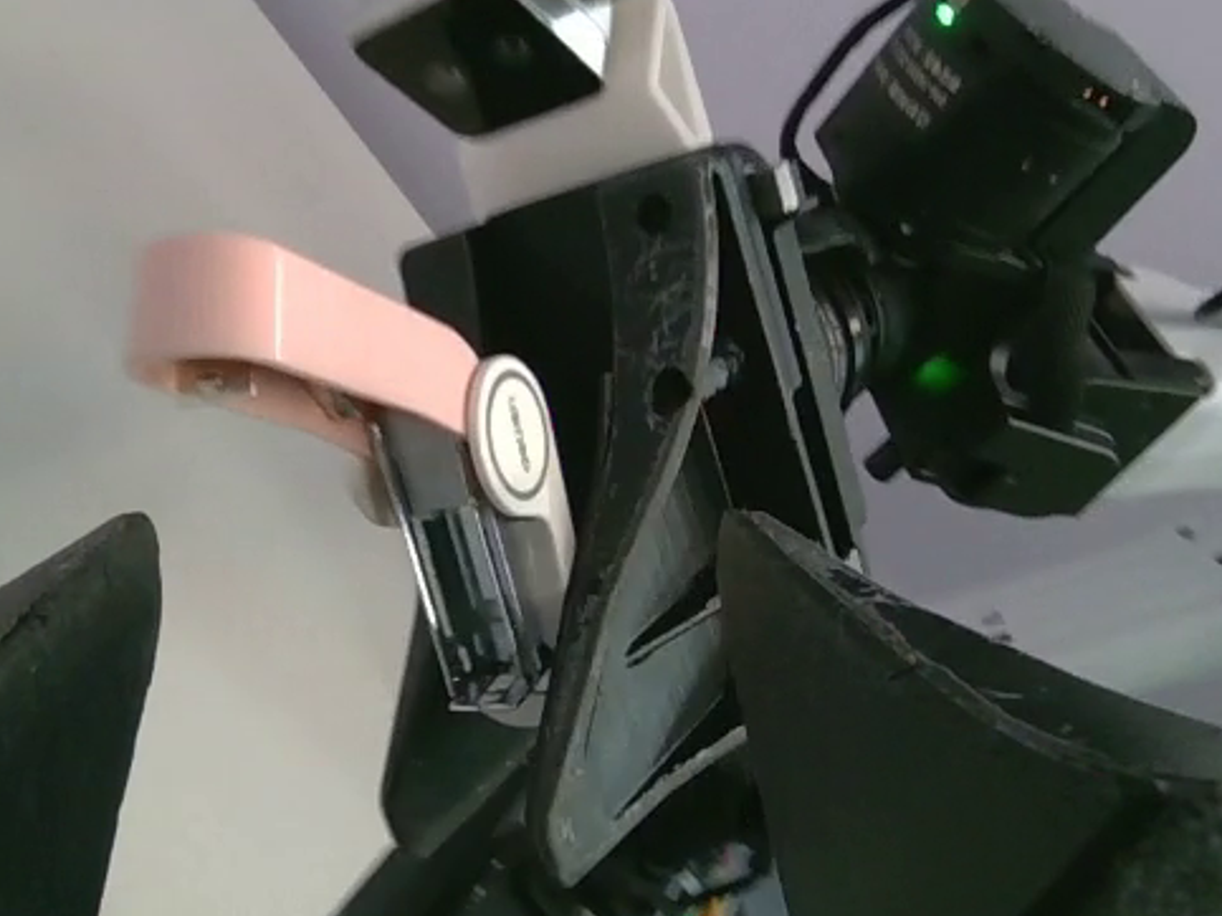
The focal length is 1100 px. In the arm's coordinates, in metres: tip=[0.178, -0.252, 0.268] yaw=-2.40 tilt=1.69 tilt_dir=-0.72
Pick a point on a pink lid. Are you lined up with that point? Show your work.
Pink lid: at (264, 322)
Spot straight below the gripper: left of the image
Offset right in the image ~ -0.038 m (measured in the arm's xy plane; from this camera angle, the point appears right of the landing spot)
Offset up in the image ~ 0.001 m
Image right, in the arm's axes = (cos(yaw), sin(yaw)) = (cos(-2.40), sin(-2.40)) = (-0.737, -0.675)
Image up, in the arm's axes = (-sin(yaw), cos(yaw)) = (0.675, -0.737)
Move = offset right * image right + offset up * image up = -0.038 * (-0.737, -0.675) + 0.001 * (0.675, -0.737) = (0.029, 0.025) m
Target = tip + move = (0.178, -0.252) + (0.029, 0.025) = (0.207, -0.227) m
Length of the move = sqrt(0.029**2 + 0.025**2) = 0.038 m
Lined up (within 0.02 m)? 0.038 >= 0.02, so no
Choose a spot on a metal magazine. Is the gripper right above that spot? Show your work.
Metal magazine: at (476, 611)
Spot straight below the gripper: left of the image
Offset right in the image ~ 0.026 m
Offset up in the image ~ 0.014 m
Image right, in the arm's axes = (cos(yaw), sin(yaw)) = (cos(-2.40), sin(-2.40)) = (-0.737, -0.675)
Image up, in the arm's axes = (-sin(yaw), cos(yaw)) = (0.675, -0.737)
Move = offset right * image right + offset up * image up = 0.026 * (-0.737, -0.675) + 0.014 * (0.675, -0.737) = (-0.010, -0.028) m
Target = tip + move = (0.178, -0.252) + (-0.010, -0.028) = (0.168, -0.280) m
Length of the move = sqrt((-0.010)**2 + (-0.028)**2) = 0.030 m
Lined up (within 0.02 m)? 0.030 >= 0.02, so no
